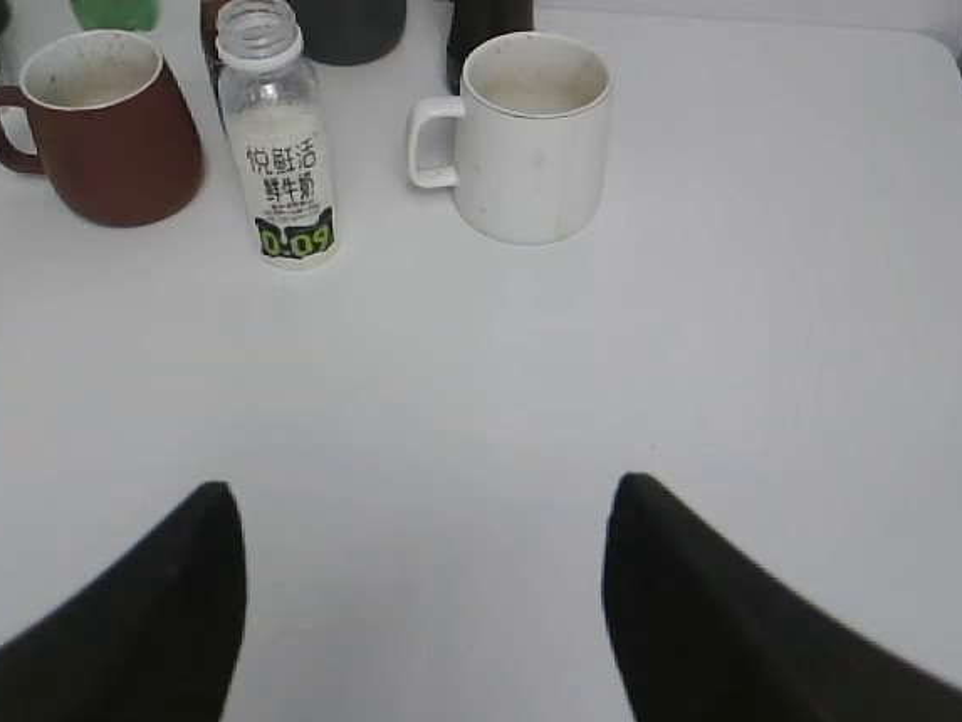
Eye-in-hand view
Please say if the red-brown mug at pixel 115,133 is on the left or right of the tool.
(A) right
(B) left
B
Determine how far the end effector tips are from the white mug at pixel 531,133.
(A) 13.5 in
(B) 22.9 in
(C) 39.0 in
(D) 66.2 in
A
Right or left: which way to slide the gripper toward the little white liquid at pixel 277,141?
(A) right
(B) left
B
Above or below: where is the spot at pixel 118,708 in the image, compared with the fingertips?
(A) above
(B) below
B
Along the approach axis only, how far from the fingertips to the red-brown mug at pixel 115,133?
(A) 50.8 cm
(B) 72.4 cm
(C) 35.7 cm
C
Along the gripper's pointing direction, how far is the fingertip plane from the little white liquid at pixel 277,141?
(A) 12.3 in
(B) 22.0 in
A
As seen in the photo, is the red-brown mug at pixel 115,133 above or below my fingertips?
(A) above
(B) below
A
